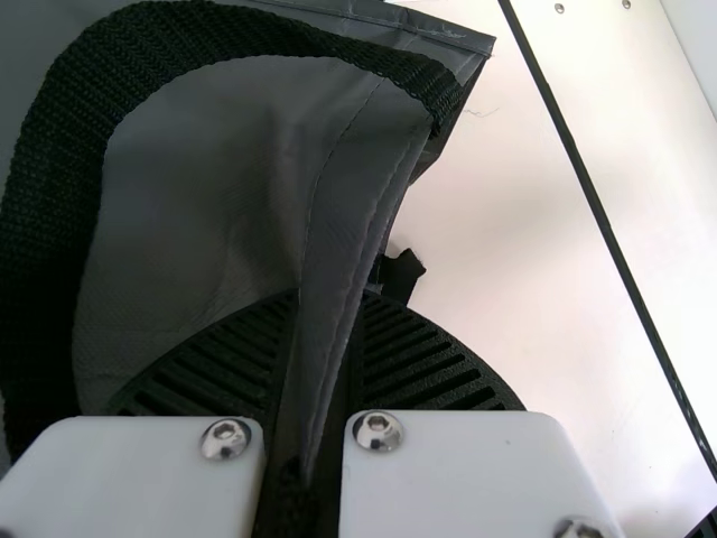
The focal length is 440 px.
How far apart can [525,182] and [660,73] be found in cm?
31.7

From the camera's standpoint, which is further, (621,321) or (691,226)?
(691,226)

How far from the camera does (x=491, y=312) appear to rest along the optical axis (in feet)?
1.274

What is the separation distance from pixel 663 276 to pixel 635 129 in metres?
0.182

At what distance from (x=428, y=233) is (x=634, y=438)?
290 mm

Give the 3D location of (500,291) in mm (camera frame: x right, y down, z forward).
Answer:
(129, 27, 397)

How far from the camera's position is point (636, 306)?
465mm

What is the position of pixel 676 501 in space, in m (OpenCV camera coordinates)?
(0.311, 0.235, 0.425)

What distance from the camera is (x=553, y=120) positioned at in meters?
0.476

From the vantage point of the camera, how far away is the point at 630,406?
42.9 centimetres

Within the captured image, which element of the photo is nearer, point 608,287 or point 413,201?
point 413,201

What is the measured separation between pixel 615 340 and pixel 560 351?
7.7 cm

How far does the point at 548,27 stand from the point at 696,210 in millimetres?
293

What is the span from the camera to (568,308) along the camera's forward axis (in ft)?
1.394

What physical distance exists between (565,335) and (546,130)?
8.58 inches

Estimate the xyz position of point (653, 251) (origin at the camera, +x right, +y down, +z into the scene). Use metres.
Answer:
(0.338, -0.012, 0.496)

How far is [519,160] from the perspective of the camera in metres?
0.441

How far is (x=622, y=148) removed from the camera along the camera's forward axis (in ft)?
1.679

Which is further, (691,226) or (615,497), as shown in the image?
(691,226)

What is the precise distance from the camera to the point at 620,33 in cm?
55.7

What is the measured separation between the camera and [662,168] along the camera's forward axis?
532 mm
